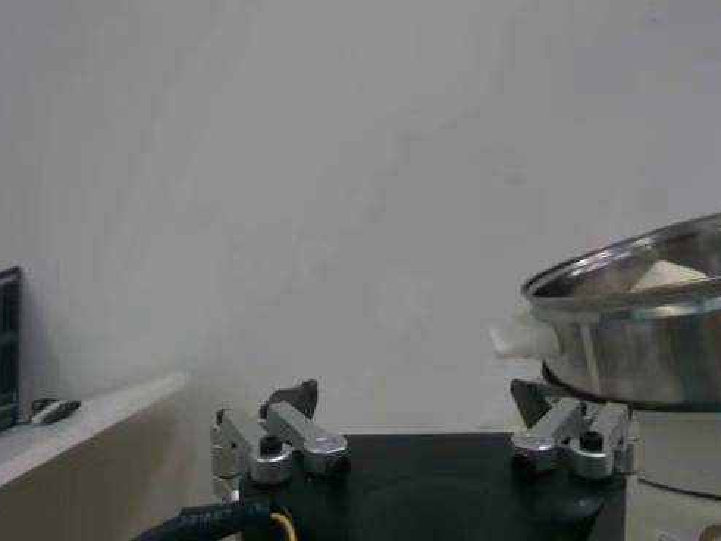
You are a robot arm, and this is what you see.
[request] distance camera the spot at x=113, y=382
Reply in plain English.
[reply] About 76.3 cm.
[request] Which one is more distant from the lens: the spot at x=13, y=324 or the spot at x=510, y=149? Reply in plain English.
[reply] The farther one is the spot at x=13, y=324.
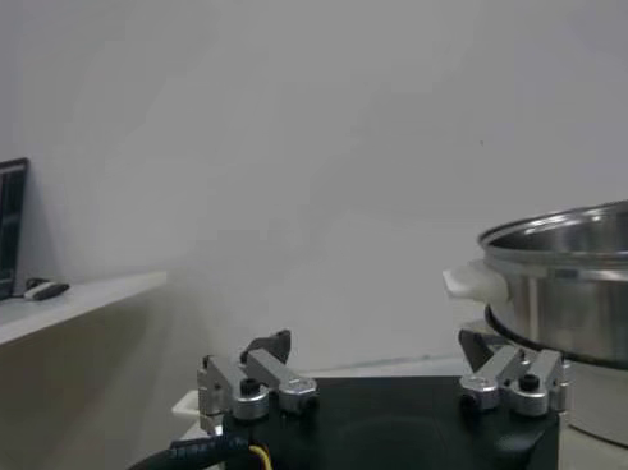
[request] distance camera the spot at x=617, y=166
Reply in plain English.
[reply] About 57.8 cm.
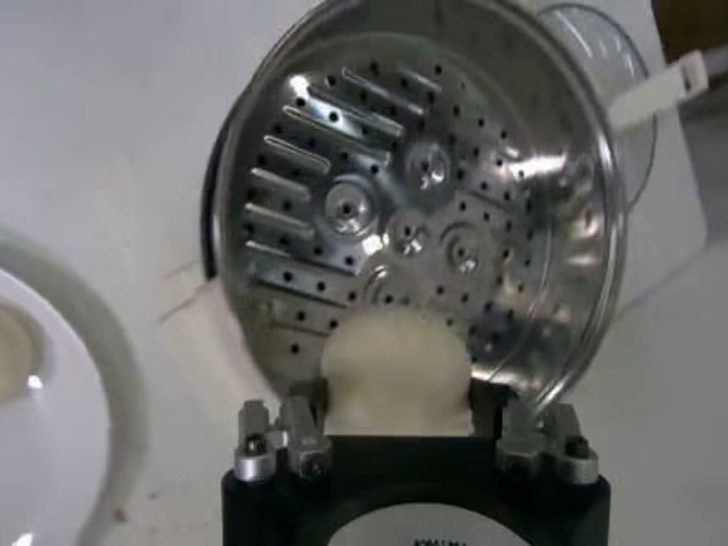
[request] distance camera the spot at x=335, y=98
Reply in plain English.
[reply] About 33.8 cm.
